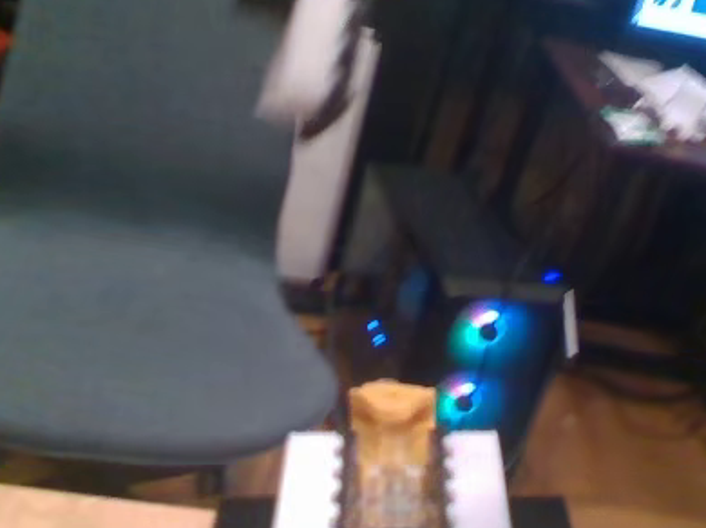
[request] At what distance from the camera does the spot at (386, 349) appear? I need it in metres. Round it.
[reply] 1.88 m
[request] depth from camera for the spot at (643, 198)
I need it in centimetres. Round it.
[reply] 230 cm
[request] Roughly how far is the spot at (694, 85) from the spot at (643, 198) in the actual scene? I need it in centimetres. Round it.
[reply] 34 cm
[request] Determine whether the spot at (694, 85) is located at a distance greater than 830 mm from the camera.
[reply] yep
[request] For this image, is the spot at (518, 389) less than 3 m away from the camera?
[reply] yep
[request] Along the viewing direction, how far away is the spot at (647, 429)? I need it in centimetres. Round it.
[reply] 245 cm
